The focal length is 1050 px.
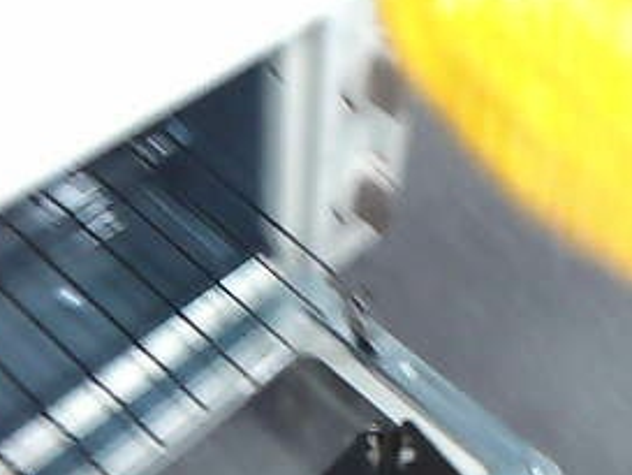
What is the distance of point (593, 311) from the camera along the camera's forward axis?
1.870ft

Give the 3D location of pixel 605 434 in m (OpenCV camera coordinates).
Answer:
(0.145, 0.099, 0.520)

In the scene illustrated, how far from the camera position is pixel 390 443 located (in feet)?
0.40

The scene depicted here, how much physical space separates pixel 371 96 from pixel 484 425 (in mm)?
177

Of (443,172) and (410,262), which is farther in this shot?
(443,172)

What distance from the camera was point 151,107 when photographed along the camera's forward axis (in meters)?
0.36

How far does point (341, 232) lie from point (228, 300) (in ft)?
0.24

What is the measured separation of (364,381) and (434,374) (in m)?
0.04

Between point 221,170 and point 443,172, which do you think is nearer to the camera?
point 221,170

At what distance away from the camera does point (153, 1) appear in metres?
0.40

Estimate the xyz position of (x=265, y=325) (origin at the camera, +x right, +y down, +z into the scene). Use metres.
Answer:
(-0.026, 0.046, 0.545)

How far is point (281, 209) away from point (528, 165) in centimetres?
31.9

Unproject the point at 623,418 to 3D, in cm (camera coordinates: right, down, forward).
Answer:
(15.7, 9.2, 52.6)

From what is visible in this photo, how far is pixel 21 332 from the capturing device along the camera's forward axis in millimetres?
507

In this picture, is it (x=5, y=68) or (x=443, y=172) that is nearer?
(x=5, y=68)

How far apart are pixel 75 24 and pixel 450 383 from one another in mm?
263

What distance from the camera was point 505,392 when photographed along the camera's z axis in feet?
1.75

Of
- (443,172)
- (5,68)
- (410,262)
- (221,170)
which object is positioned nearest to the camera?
(5,68)

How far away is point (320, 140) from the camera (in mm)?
462

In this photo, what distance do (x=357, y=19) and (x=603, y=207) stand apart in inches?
10.97

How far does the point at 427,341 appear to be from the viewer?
55.1cm

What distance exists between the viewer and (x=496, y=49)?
0.15 meters

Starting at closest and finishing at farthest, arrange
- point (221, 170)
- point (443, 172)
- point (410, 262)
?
point (221, 170)
point (410, 262)
point (443, 172)
